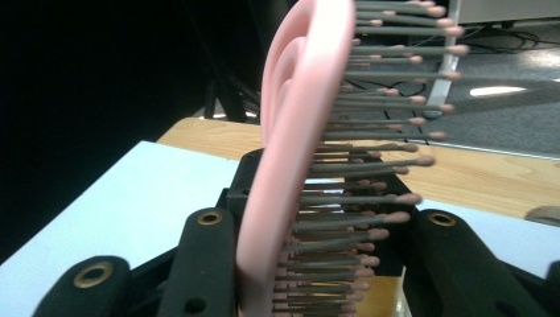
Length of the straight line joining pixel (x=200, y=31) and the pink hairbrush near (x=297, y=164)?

roughly 133.0 cm

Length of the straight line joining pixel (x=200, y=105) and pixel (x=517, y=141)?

roughly 137.0 cm

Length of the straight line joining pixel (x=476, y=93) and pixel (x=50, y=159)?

roughly 167.8 cm

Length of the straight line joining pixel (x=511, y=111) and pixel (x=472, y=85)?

roughly 23.1 cm

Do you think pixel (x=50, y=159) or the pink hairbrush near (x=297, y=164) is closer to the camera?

the pink hairbrush near (x=297, y=164)

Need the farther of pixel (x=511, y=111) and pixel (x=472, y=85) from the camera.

pixel (x=472, y=85)

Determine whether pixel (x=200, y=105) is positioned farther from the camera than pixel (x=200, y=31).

yes

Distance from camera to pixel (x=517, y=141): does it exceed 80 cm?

yes

